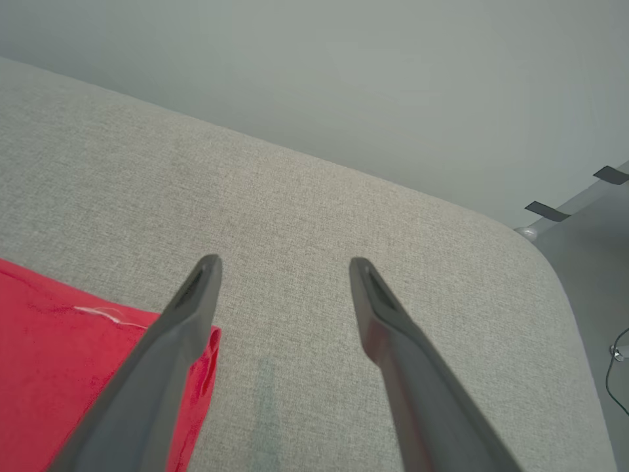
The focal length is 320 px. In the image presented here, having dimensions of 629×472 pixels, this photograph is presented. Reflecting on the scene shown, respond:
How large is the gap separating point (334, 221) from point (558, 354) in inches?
8.38

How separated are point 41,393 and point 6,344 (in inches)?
1.27

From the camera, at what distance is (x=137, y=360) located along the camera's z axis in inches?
2.51

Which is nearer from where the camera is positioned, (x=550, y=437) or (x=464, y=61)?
(x=550, y=437)

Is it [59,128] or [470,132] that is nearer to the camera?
[59,128]

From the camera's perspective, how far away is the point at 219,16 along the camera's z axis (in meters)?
0.345

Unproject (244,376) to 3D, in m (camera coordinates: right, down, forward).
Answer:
(-0.040, 0.080, 0.180)

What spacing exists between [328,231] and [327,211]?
22 mm

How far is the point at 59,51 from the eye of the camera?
0.403m

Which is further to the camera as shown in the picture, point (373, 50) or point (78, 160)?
point (373, 50)

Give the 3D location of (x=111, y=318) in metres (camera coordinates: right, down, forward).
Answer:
(-0.112, 0.046, 0.166)

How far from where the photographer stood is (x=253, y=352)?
0.189 meters

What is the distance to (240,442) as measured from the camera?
0.537 feet

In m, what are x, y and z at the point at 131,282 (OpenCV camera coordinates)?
(-0.111, 0.029, 0.183)

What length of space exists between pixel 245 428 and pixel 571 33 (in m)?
0.450

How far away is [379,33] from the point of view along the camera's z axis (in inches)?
13.80

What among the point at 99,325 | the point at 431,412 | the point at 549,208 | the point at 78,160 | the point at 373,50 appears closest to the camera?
the point at 431,412

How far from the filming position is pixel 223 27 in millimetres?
355

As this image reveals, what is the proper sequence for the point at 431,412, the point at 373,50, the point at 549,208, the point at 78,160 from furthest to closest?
the point at 549,208 > the point at 373,50 > the point at 78,160 > the point at 431,412

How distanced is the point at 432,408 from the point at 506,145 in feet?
1.540

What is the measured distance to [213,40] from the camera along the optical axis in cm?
36.6

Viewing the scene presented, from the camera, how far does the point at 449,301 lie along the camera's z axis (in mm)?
268

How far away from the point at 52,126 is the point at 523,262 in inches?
17.25
